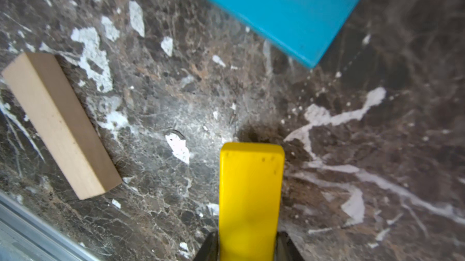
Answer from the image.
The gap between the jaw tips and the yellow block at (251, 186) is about 36 mm.
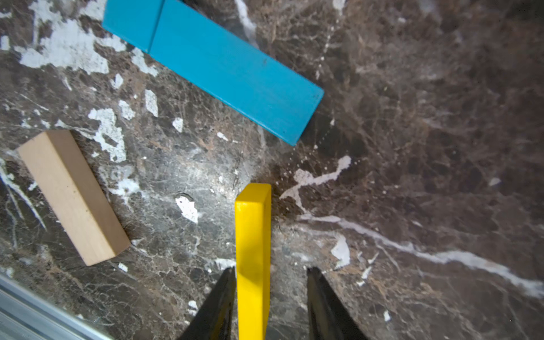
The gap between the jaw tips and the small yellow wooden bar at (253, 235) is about 22 mm.
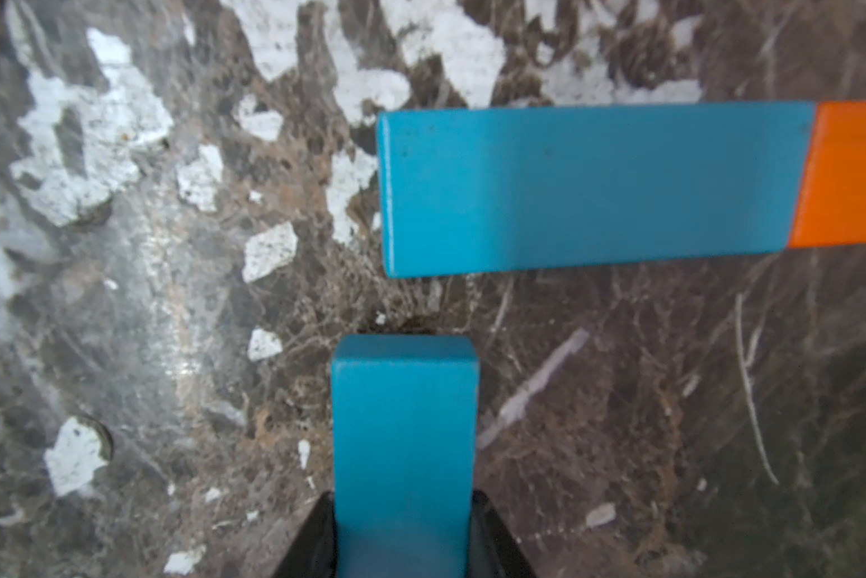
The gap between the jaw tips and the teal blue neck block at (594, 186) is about 83 mm.
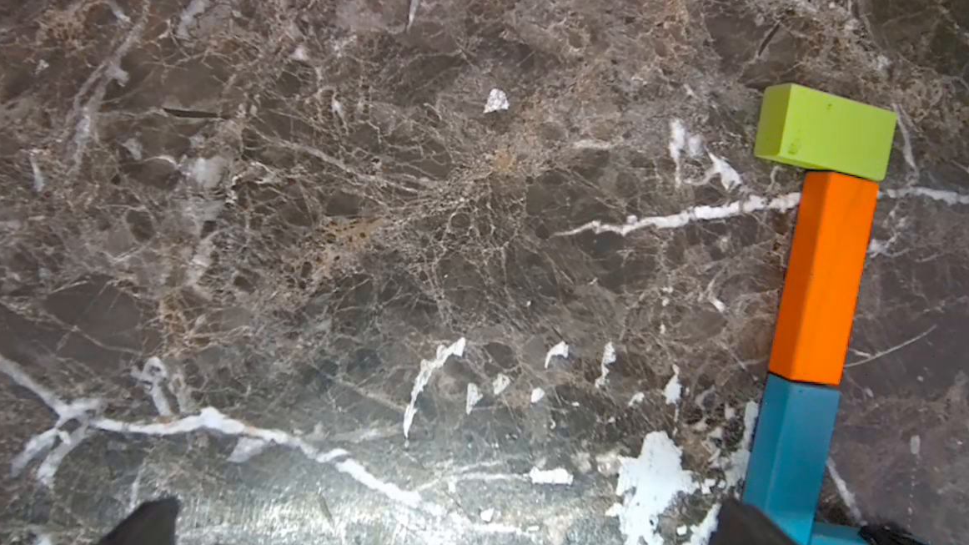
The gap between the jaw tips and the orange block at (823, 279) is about 233 mm.
